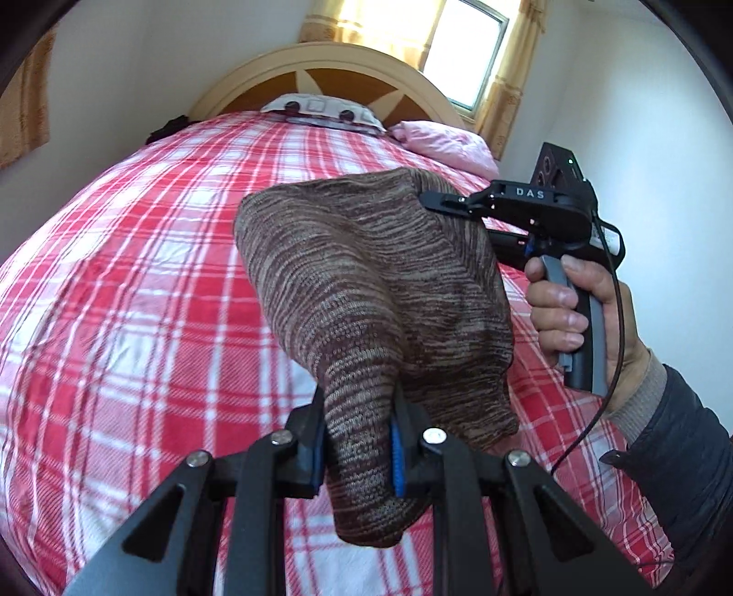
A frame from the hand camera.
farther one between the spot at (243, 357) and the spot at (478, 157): spot at (478, 157)
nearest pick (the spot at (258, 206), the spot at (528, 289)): spot at (258, 206)
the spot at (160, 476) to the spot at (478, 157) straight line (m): 1.630
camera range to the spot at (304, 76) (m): 1.176
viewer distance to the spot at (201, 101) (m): 1.139
